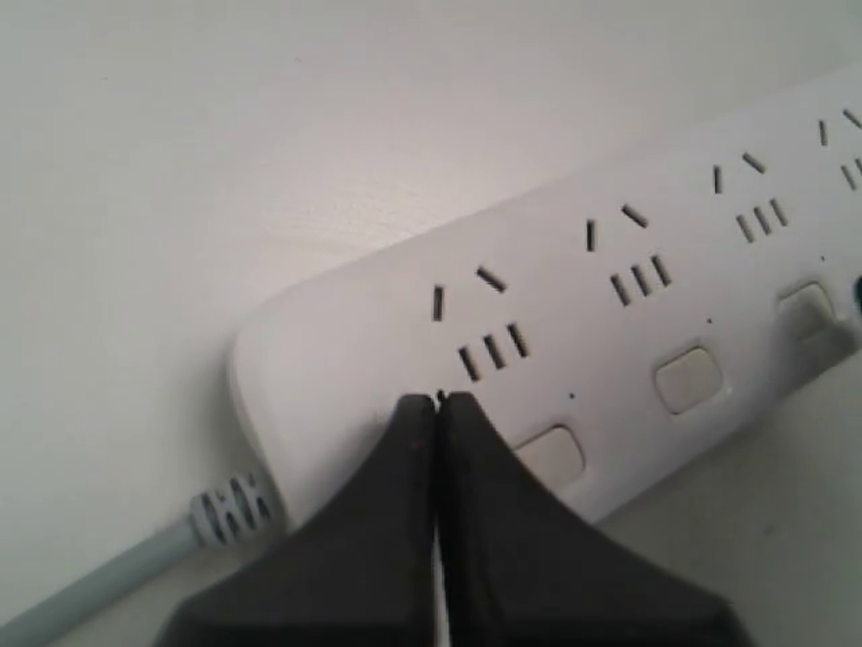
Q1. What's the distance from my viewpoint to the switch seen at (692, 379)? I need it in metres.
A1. 0.160 m

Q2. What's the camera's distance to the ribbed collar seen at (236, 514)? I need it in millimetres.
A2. 131 mm

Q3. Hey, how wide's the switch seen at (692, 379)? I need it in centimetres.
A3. 1.2 cm

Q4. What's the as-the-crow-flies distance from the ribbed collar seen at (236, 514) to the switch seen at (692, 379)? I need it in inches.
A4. 4.2 in

